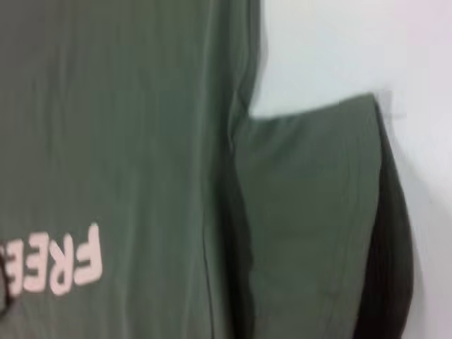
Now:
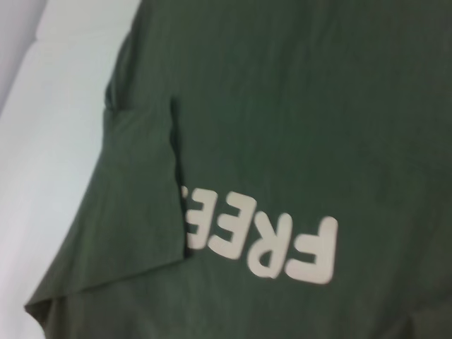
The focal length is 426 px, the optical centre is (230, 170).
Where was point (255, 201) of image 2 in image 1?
[47, 233]
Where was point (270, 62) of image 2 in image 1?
[41, 118]
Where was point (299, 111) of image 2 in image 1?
[64, 150]
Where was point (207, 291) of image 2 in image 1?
[29, 325]
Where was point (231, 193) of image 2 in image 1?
[31, 234]
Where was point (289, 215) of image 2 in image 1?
[69, 234]
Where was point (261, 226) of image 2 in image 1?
[54, 252]
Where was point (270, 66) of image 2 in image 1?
[41, 122]
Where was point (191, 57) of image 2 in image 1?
out of view
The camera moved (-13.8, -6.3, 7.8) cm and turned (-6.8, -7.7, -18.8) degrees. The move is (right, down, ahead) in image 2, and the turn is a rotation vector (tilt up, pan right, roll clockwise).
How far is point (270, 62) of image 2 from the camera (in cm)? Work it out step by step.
In image 1: (41, 118)
Lens distortion: small
With the camera's turn undone = (41, 118) rotated by (6.8, 7.7, 18.8) degrees = (135, 21)
Shift in x = 135 - 270 = -135 px
Pixels from centre = 135 - 230 = -95 px
Depth = (focal length * move right - pixels from centre * move ahead) / shift = (426 * (-13.8) - (-95) * 7.8) / (-135) = (-5878.8 - (-741)) / (-135) = -5137.8 / (-135) = 38.1 cm
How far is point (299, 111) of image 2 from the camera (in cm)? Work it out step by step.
In image 1: (64, 150)
Lens distortion: small
With the camera's turn undone = (64, 150) rotated by (6.8, 7.7, 18.8) degrees = (146, 59)
Shift in x = 146 - 299 = -153 px
Pixels from centre = 146 - 230 = -84 px
Depth = (focal length * move right - pixels from centre * move ahead) / shift = (426 * (-13.8) - (-84) * 7.8) / (-153) = (-5878.8 - (-655.2)) / (-153) = -5223.6 / (-153) = 34.1 cm
